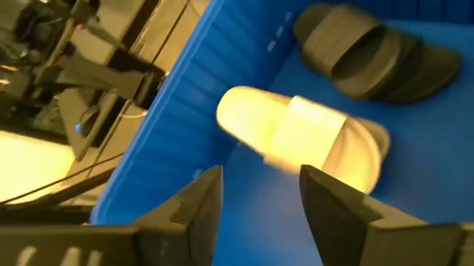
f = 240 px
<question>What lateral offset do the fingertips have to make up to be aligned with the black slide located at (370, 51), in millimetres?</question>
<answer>Roughly 150 mm right.</answer>
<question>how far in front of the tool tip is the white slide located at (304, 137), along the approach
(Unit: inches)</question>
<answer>Approx. 6.5 in.</answer>
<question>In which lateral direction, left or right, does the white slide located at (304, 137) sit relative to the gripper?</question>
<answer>Looks like right.</answer>
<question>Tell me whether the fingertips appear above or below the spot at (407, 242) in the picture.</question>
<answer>The fingertips appear above the spot at (407, 242) in the picture.</answer>
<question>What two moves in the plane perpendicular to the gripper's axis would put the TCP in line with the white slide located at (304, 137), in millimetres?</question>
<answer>Move the gripper 63 mm right and 47 mm down.</answer>
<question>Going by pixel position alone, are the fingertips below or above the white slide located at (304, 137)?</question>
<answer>In the image, the fingertips are below the white slide located at (304, 137).</answer>
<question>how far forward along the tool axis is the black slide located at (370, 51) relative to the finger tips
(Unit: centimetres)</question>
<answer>That'd be 21.8 cm.</answer>
